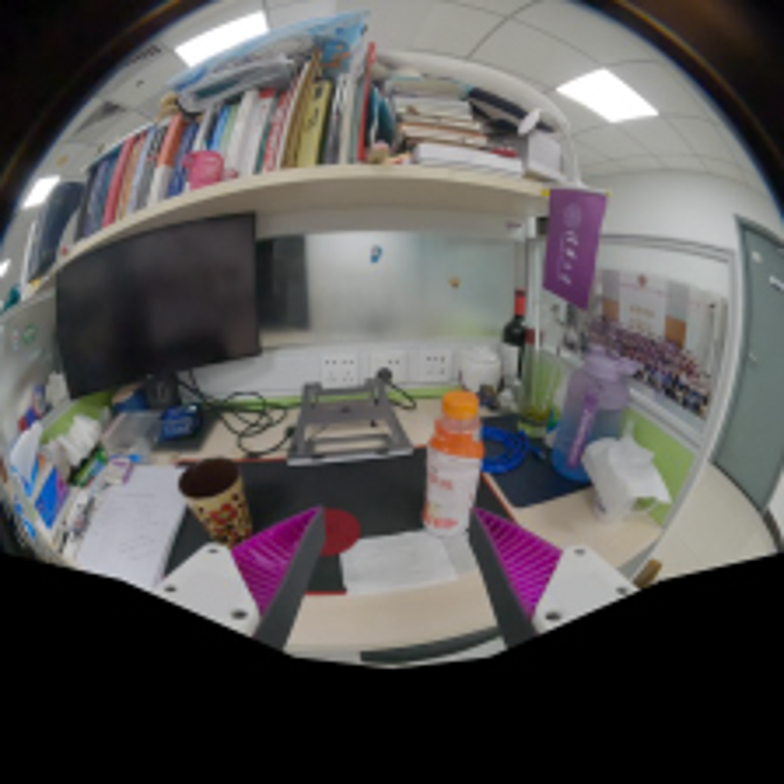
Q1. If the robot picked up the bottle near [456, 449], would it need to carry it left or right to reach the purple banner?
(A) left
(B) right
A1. B

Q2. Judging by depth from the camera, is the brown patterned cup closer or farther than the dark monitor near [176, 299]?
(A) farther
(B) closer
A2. B

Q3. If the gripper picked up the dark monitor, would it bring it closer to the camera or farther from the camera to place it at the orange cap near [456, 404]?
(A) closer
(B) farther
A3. A

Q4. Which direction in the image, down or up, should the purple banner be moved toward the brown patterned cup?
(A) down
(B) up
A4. A

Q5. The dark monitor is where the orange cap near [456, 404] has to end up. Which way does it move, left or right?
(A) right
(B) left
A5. B

